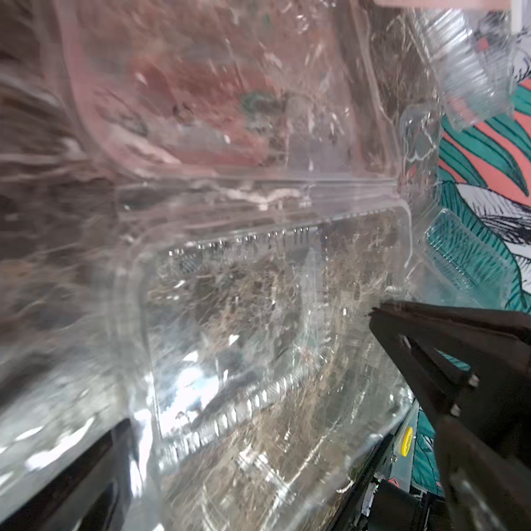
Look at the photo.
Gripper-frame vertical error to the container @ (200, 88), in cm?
9.2 cm up
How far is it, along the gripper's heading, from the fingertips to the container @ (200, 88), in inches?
3.7 in
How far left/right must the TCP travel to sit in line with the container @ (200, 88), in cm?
3.8 cm to the left
